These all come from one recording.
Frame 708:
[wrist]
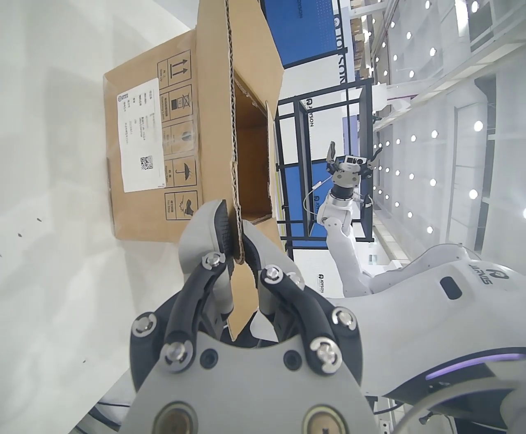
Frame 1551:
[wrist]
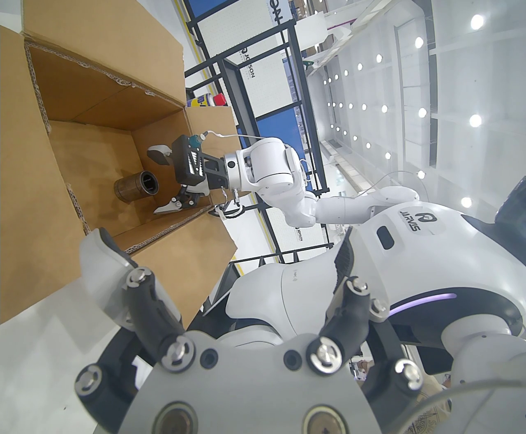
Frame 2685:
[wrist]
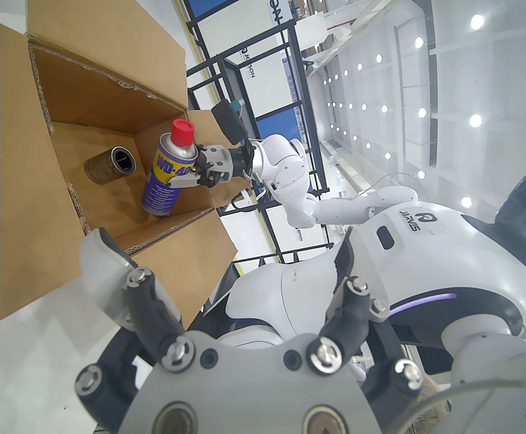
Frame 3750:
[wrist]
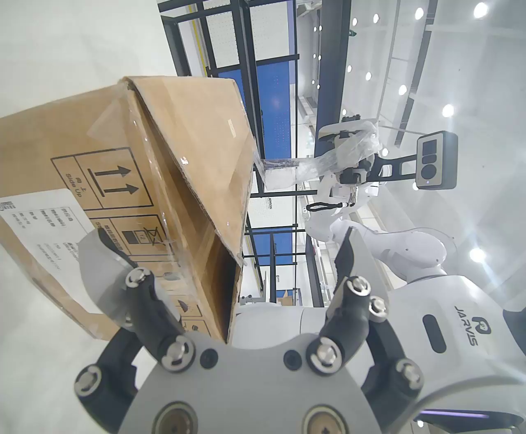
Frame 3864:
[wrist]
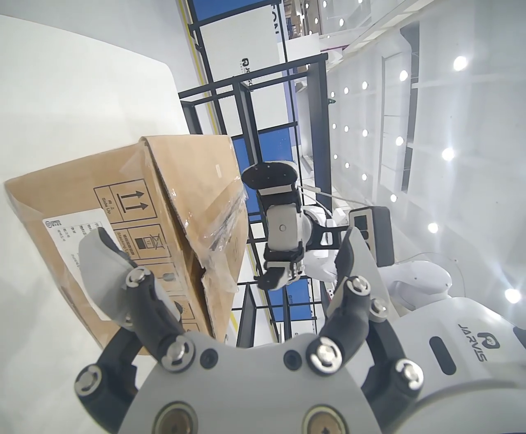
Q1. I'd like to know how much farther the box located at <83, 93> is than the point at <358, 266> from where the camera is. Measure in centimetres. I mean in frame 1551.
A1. 16.3

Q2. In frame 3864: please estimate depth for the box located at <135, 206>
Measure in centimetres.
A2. 15.5

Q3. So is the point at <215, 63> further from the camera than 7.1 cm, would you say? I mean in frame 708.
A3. Yes

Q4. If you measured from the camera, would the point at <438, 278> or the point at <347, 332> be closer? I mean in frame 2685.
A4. point at <347, 332>

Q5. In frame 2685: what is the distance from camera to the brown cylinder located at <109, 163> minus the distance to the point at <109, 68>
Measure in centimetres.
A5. 8.6

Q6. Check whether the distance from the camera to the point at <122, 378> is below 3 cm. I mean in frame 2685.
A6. No

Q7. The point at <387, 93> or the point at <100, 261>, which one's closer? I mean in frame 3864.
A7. point at <100, 261>

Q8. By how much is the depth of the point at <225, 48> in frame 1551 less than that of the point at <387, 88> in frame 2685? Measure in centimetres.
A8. 157.9

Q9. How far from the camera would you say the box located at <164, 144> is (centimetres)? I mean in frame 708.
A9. 22.0

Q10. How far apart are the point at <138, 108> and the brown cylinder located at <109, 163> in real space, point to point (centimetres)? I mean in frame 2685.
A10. 12.4

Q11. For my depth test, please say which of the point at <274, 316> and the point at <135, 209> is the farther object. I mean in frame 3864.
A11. point at <274, 316>

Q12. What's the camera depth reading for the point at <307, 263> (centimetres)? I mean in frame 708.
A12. 344.5

